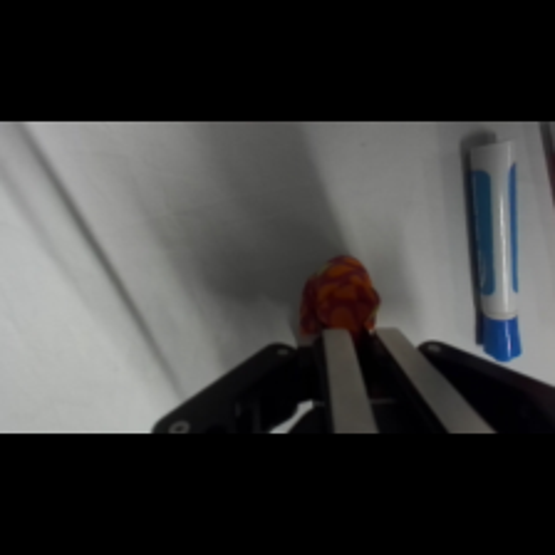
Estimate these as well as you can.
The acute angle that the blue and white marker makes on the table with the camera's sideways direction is 76 deg.
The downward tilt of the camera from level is 75 deg.
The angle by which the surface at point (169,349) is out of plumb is 90 deg.
